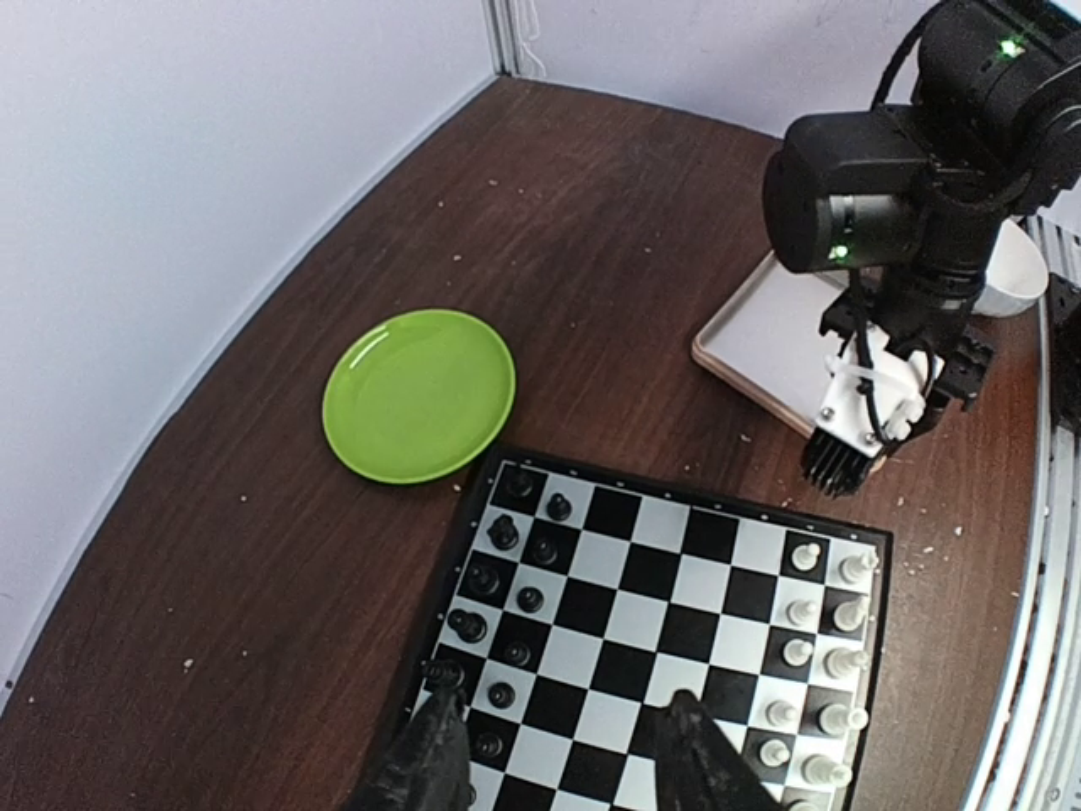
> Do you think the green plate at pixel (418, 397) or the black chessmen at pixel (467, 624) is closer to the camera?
The black chessmen, it seems.
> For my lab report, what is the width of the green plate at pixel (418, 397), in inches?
Around 5.9 inches across.
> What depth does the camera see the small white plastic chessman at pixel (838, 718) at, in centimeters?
I'd say 27.4 centimeters.
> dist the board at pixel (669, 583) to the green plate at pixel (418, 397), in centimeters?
Somewhere around 22.8 centimeters.
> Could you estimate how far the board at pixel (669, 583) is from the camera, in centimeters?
Somewhere near 33.2 centimeters.
